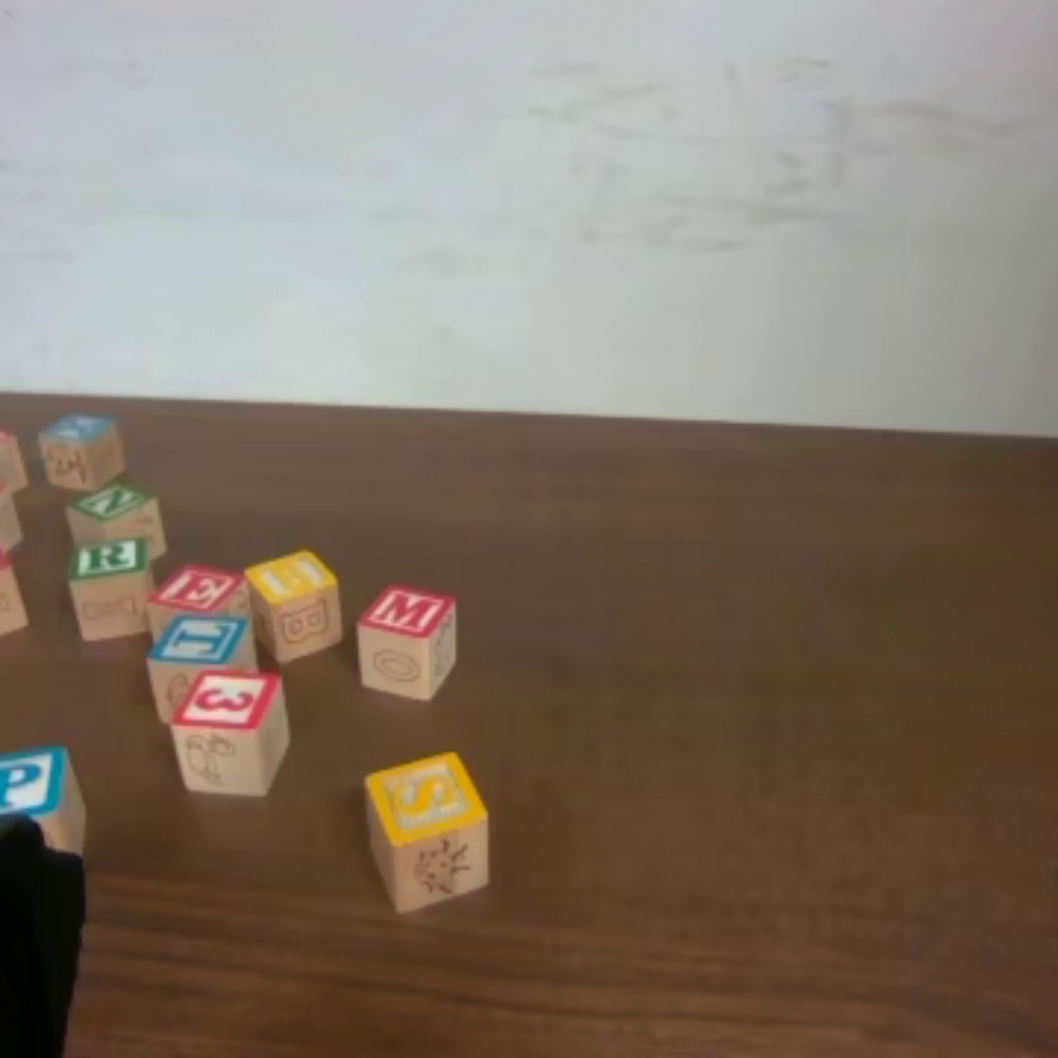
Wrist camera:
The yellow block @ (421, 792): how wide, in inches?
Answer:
1.1
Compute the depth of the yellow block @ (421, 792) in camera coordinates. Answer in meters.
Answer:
0.295
